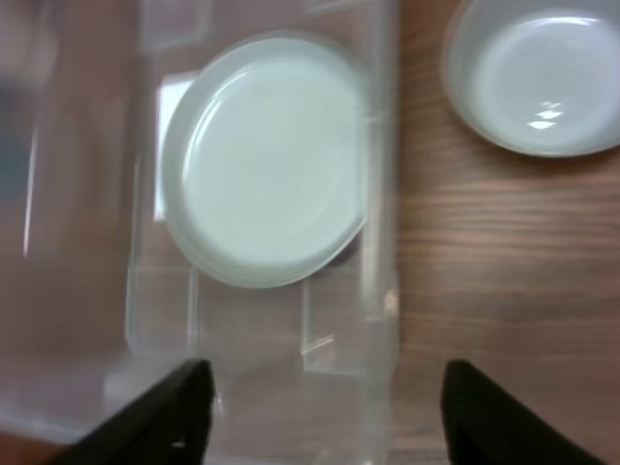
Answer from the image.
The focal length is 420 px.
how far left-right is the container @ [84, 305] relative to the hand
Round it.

19 cm left

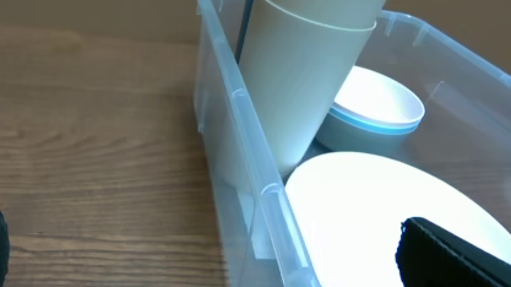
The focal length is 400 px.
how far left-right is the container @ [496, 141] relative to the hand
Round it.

26 cm right

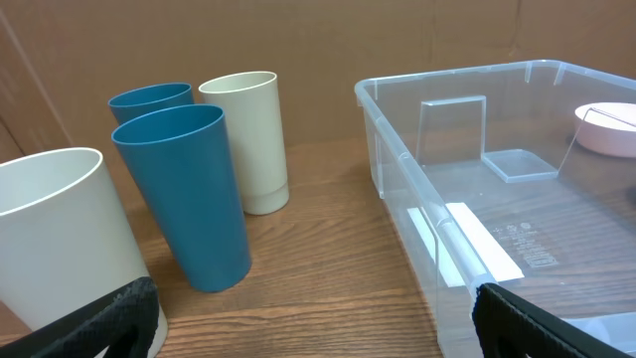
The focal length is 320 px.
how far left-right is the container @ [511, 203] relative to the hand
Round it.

23 cm right

